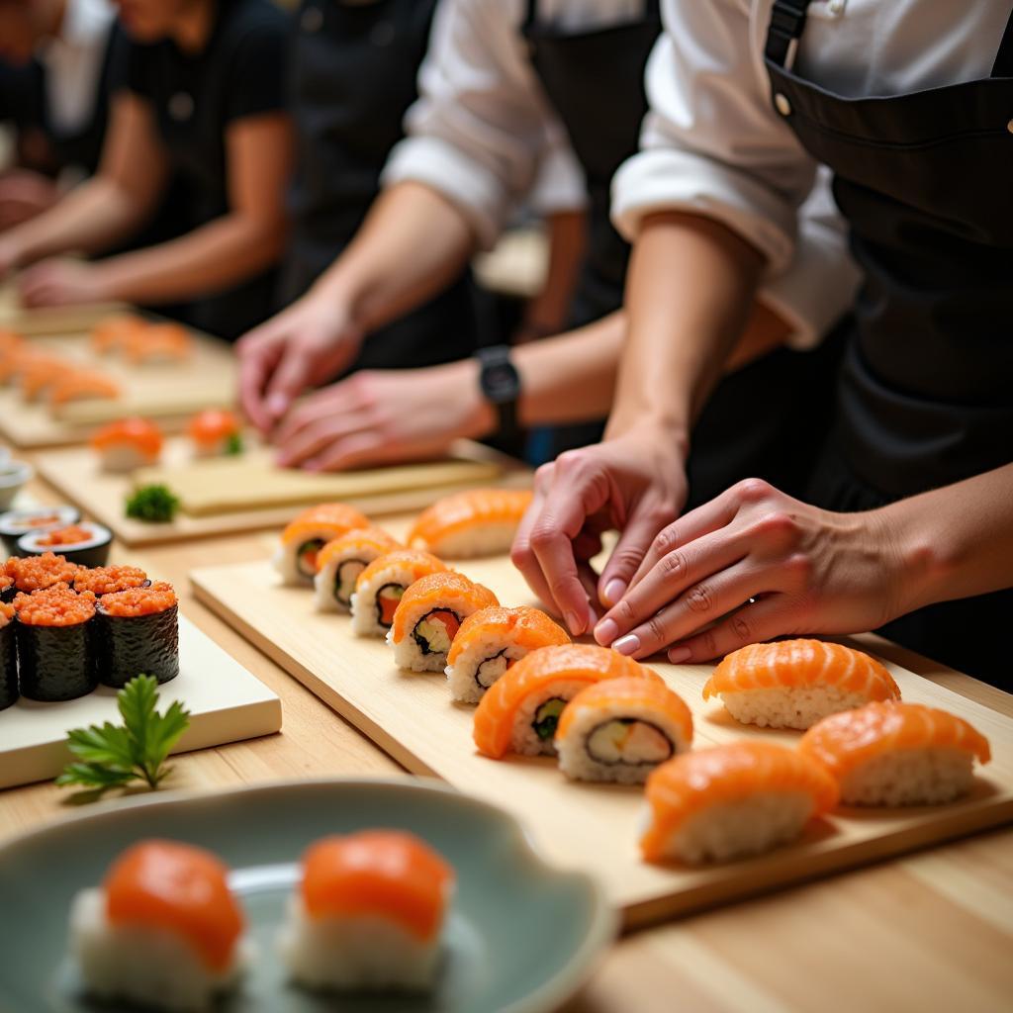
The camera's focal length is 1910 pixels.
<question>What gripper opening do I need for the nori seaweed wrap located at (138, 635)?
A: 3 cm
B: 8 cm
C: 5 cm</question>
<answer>A</answer>
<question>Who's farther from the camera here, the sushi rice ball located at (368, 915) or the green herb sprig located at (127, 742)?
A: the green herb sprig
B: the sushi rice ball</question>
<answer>A</answer>
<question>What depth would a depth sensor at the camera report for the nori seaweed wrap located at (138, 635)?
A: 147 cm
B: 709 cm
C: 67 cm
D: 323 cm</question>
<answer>C</answer>
